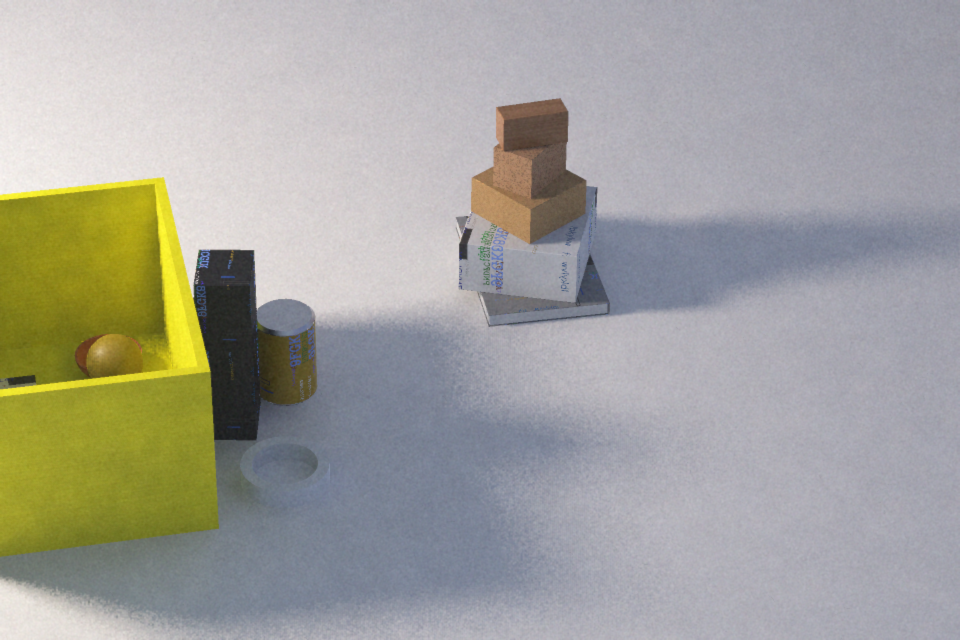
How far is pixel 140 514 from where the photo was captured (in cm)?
323.5

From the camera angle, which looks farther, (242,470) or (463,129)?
(463,129)

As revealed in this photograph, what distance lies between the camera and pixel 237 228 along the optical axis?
12.371 ft

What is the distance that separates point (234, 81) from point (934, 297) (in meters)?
1.054

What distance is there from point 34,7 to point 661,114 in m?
0.947

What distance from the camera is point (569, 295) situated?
3604mm

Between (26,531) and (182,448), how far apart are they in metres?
0.199

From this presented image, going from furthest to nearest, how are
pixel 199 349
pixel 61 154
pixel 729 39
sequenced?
pixel 729 39 > pixel 61 154 > pixel 199 349

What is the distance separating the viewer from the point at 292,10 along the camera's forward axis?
167.04 inches

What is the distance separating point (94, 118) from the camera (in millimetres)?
3991

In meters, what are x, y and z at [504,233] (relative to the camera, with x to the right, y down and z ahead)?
(0.030, -0.108, 3.608)

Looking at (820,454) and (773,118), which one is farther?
(773,118)

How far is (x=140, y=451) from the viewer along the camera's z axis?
318.5 centimetres

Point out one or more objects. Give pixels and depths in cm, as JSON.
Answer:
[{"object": "ball", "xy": [114, 357], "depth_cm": 339.7}, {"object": "block", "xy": [532, 124], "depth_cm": 355.0}]

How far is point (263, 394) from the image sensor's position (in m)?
3.457

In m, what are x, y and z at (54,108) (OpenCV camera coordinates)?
(-0.589, -0.293, 4.011)

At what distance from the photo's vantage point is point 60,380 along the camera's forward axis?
3.492 metres

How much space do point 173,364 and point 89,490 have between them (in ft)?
1.077
